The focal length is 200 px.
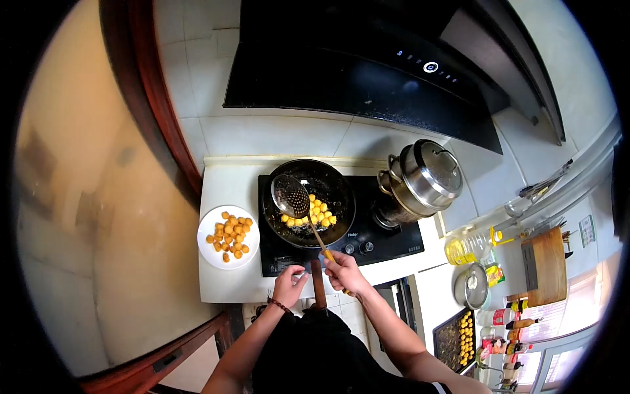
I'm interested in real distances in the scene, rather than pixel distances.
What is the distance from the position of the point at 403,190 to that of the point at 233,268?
675 mm

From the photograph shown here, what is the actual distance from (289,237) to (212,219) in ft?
1.083

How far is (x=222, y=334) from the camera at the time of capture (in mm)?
1066

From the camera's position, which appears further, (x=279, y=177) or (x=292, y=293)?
(x=279, y=177)

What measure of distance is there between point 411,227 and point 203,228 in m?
0.942

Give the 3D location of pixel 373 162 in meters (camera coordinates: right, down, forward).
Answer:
(0.283, -0.157, 1.032)

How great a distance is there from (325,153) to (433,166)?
0.491m

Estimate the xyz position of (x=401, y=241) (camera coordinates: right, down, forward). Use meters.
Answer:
(0.386, 0.231, 0.877)

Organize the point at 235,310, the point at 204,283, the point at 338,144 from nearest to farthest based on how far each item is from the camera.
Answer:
1. the point at 204,283
2. the point at 338,144
3. the point at 235,310

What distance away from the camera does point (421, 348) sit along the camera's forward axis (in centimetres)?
31.1

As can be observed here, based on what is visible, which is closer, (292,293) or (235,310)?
(292,293)

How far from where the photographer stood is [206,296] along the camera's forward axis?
58.7cm

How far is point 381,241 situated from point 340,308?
0.840 m

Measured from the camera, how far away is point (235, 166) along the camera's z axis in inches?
31.94

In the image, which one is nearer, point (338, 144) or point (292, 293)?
point (292, 293)

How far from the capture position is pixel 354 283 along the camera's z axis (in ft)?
1.385

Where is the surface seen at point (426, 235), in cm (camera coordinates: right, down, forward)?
(56.9, 23.1, 95.6)

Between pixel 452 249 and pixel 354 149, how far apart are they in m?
0.754

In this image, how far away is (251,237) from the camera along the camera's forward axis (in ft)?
2.384

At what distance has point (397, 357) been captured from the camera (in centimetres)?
33.2

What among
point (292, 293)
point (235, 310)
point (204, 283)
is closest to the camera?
point (292, 293)

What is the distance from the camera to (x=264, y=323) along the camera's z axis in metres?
0.389

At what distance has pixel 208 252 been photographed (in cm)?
65.4
